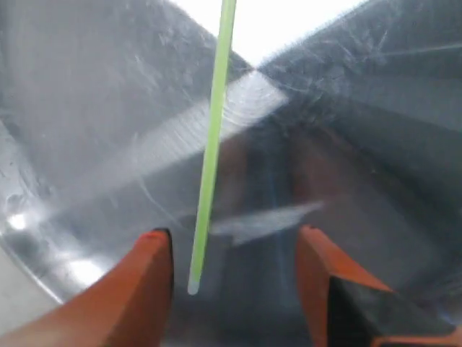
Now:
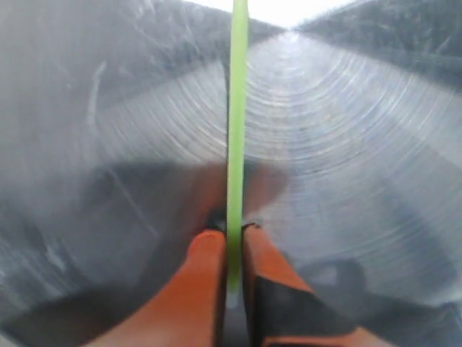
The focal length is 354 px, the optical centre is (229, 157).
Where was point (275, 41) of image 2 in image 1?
[245, 78]
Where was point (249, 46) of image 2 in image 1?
[228, 86]
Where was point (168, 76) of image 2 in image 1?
[171, 116]
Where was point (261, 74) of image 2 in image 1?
[238, 104]
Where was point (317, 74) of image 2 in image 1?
[280, 97]
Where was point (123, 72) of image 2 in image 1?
[141, 117]
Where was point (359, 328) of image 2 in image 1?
on the gripper
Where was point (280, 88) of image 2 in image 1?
[253, 112]
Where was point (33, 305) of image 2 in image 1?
hidden
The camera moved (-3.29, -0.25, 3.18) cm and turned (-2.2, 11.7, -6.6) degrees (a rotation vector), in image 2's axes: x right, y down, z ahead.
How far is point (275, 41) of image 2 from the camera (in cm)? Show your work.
In image 1: (245, 78)
Lens distortion: small
Corrected for the turn = (245, 78) rotated by (2.2, -11.7, 6.6) degrees = (182, 61)
Disparity in x = 182 - 275 = -93 px
Pixels from centre = 182 - 229 = -47 px
Depth = (focal length × move right - pixels from centre × move ahead) / disparity = (354 × (-3.29) - (-47) × 3.18) / (-93) = (-1164.66 - (-149.46)) / (-93) = -1015.2 / (-93) = 10.9 cm
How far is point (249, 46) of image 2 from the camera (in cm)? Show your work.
In image 1: (228, 86)
Lens distortion: small
Corrected for the turn = (228, 86) rotated by (2.2, -11.7, 6.6) degrees = (164, 66)
Disparity in x = 164 - 249 = -85 px
Pixels from centre = 164 - 229 = -65 px
Depth = (focal length × move right - pixels from centre × move ahead) / disparity = (354 × (-3.29) - (-65) × 3.18) / (-85) = (-1164.66 - (-206.7)) / (-85) = -957.96 / (-85) = 11.3 cm
